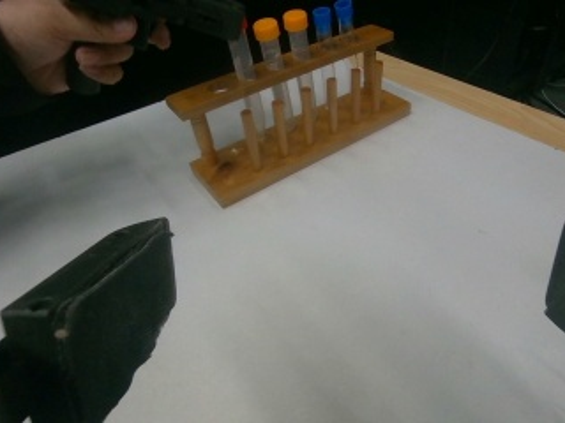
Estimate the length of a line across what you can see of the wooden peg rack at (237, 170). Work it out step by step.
Actual span ≈ 19.6 cm
Opposite edges: (201, 149), (379, 82)
Span in the image = √((379 - 201)² + (149 - 82)²) = 190 px
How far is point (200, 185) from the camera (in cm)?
37.1
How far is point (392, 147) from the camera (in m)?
0.396
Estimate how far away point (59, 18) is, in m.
0.271
